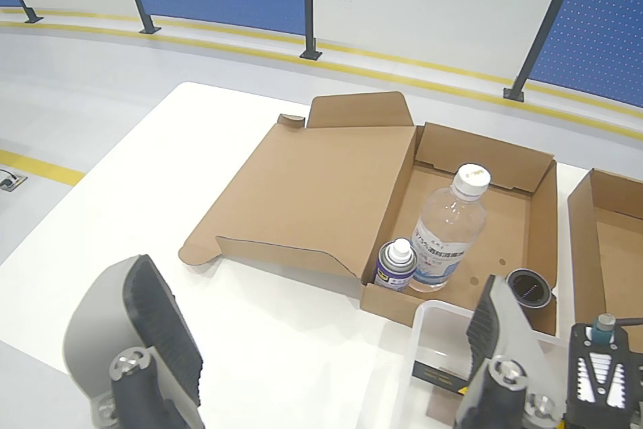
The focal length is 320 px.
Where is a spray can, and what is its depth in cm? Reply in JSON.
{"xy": [396, 259], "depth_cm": 34.0}
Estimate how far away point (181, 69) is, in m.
2.28
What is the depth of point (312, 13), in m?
2.18
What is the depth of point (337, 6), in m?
2.11
